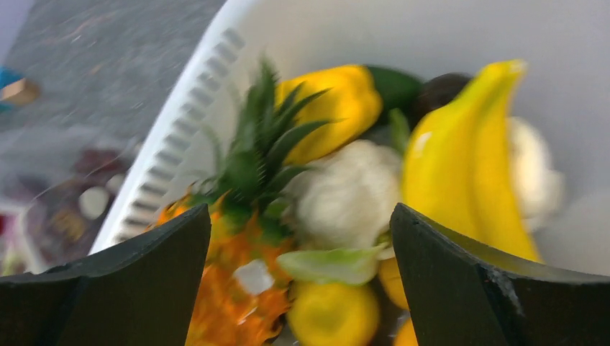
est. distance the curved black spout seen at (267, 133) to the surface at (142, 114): Curved black spout not found
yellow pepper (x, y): (338, 108)
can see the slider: No
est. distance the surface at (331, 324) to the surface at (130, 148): 35.3 cm
